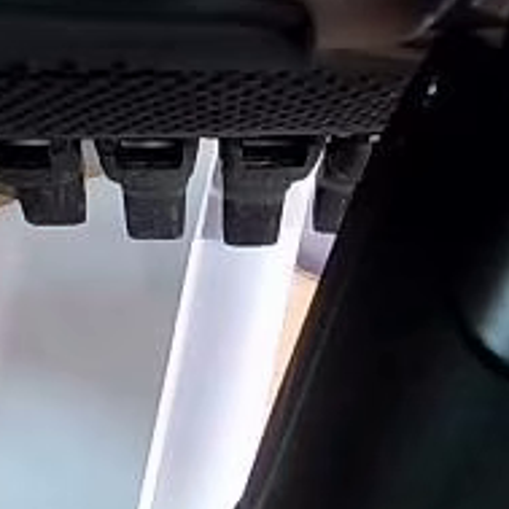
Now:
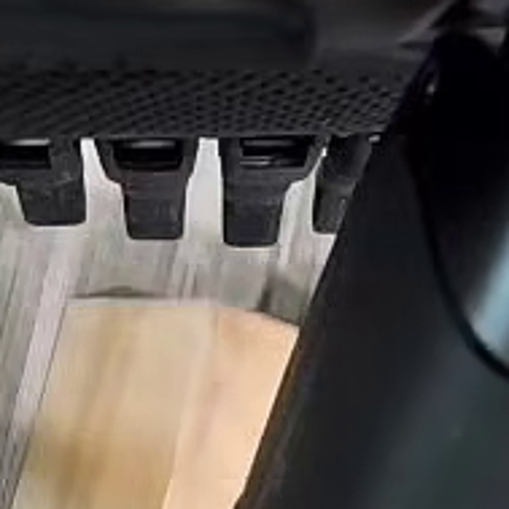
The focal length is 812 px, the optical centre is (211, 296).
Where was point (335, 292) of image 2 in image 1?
on the gripper
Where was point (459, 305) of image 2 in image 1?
on the gripper
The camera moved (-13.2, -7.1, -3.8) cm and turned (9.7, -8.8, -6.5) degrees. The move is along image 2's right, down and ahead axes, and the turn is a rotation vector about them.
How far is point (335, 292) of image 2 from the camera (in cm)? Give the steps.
In image 1: it moves with the camera, so can't triangulate
Estimated depth ~ 6.4 cm
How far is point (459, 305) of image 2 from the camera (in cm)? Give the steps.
In image 1: it moves with the camera, so can't triangulate
Estimated depth ~ 5.4 cm
